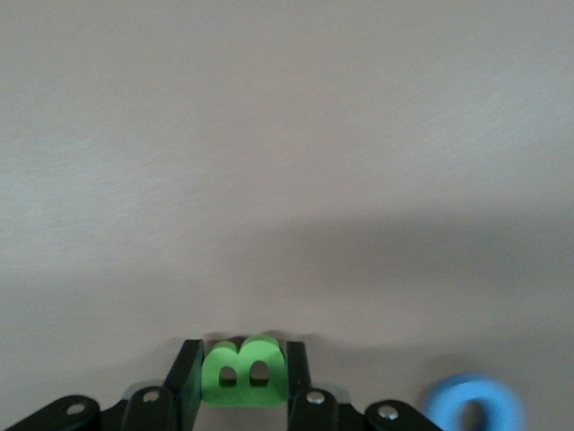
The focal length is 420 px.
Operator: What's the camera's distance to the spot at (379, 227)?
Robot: 168 millimeters
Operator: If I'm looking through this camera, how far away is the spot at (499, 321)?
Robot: 170 millimeters
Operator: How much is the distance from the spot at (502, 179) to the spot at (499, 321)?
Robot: 57 millimeters
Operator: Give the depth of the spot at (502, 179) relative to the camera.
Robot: 168 millimeters
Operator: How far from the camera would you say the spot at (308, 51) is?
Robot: 166 millimeters
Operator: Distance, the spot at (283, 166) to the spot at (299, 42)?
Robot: 50 millimeters
